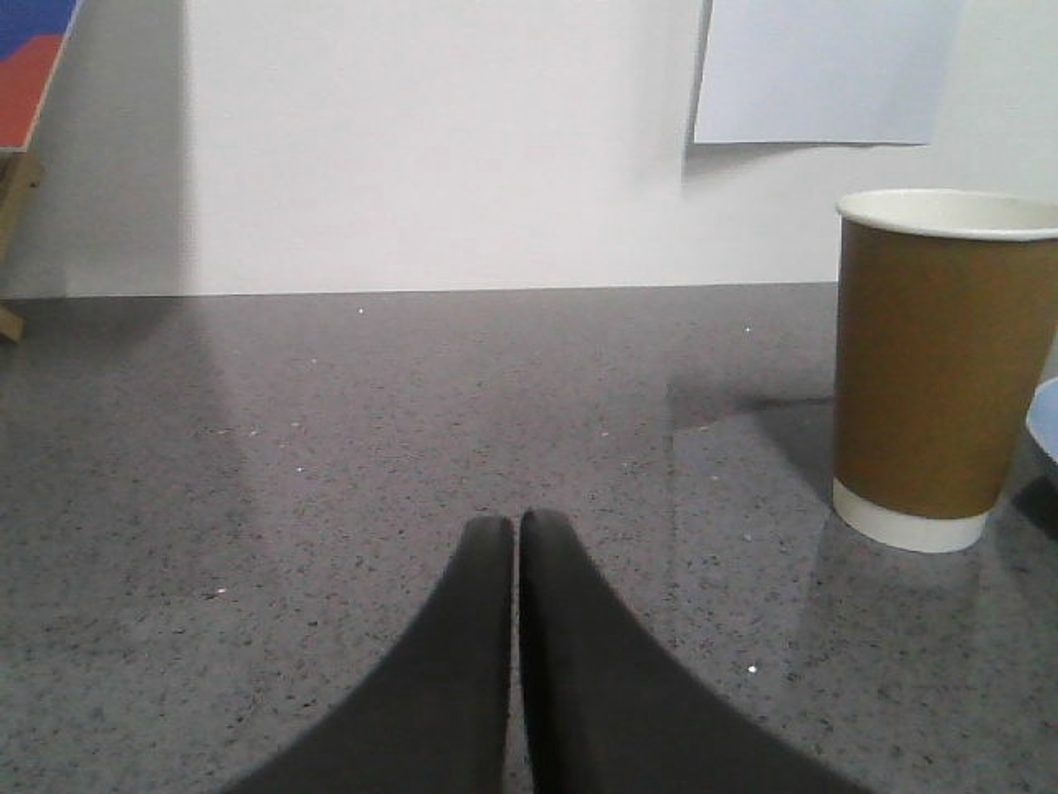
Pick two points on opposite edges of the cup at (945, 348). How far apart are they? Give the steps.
Actual span ~ 14.6 cm
Endpoints: (942, 551), (949, 191)
Span in pixels = sqrt((949 - 942)**2 + (551 - 191)**2) = 360 px
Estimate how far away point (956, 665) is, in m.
0.252
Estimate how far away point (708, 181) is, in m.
0.650
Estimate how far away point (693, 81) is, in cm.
62.1
